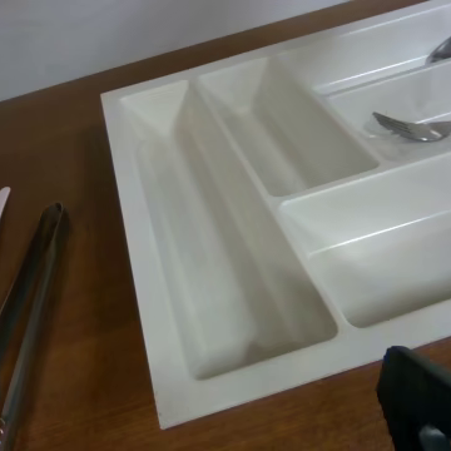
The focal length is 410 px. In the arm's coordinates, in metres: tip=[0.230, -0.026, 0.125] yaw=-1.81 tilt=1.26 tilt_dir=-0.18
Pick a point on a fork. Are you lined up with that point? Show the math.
Fork: pixel (430, 132)
Where the gripper would land if it went straight down: below the image
Error right in the image ≈ 0.183 m
Error up in the image ≈ 0.260 m
Image right, in the arm's axes = (cos(yaw), sin(yaw)) = (cos(-1.81), sin(-1.81)) = (-0.237, -0.972)
Image up, in the arm's axes = (-sin(yaw), cos(yaw)) = (0.972, -0.237)
Move = error right * image right + error up * image up = 0.183 * (-0.237, -0.972) + 0.260 * (0.972, -0.237) = (0.209, -0.239) m
New position = tip + move = (0.230, -0.026) + (0.209, -0.239) = (0.439, -0.265) m
Length of the move = sqrt(0.209^2 + (-0.239)^2) = 0.317 m
Lined up (within 0.02 m)? 0.317 >= 0.02, so no
